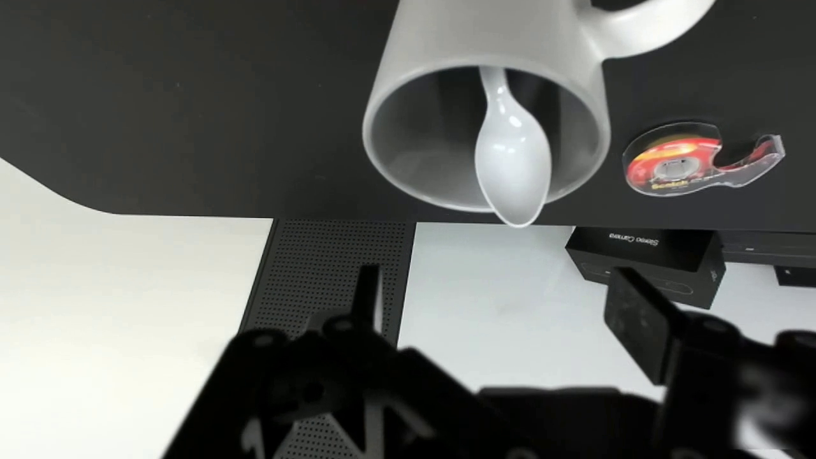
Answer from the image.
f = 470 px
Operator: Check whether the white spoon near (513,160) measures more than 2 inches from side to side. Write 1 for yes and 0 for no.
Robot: 0
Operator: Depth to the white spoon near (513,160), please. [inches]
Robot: Around 7.1 inches.
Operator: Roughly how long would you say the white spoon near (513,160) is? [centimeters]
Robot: Around 4.9 centimeters.
